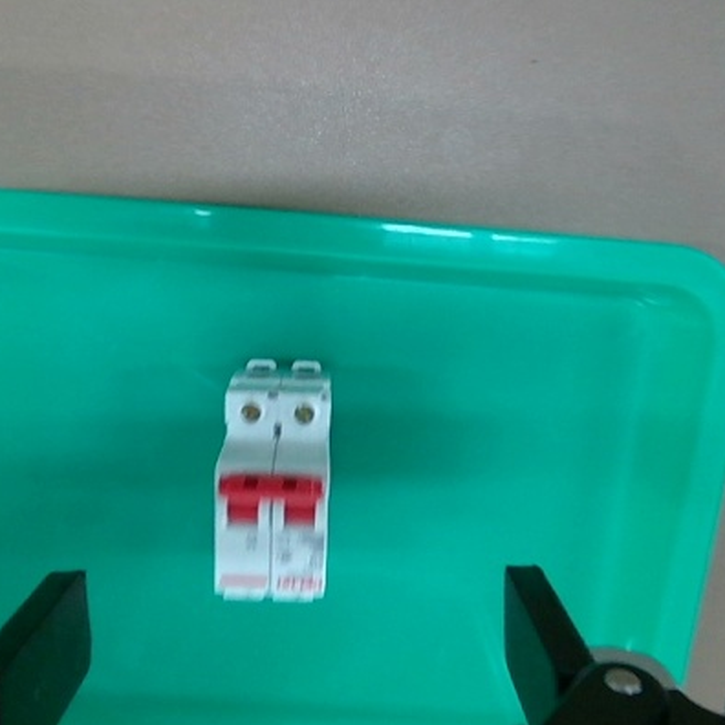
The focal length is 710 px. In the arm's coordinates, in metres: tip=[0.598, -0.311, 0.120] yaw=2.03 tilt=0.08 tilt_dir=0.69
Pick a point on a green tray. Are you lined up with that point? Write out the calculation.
Green tray: pixel (28, 352)
Going straight down, the gripper lands at: (301, 493)
Gap right in the image ≈ -0.106 m
Gap up in the image ≈ 0.028 m
Image right, in the arm's axes = (cos(yaw), sin(yaw)) = (cos(2.03), sin(2.03)) = (-0.443, 0.896)
Image up, in the arm's axes = (-sin(yaw), cos(yaw)) = (-0.896, -0.443)
Move = gap right · image right + gap up · image up = -0.106 · (-0.443, 0.896) + 0.028 · (-0.896, -0.443) = (0.022, -0.107) m
New position = tip + move = (0.598, -0.311) + (0.022, -0.107) = (0.620, -0.418) m
Length of the move = √(0.022² + (-0.107)²) = 0.109 m
Lined up (within 0.02 m)? 0.109 ≥ 0.02, so no
